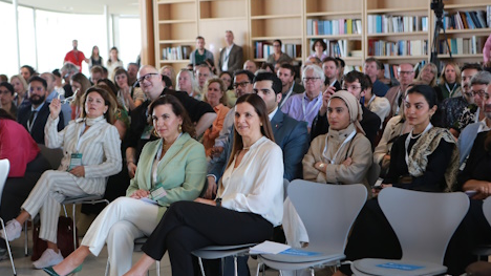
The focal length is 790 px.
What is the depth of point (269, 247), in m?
4.09
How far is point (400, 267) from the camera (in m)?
3.75
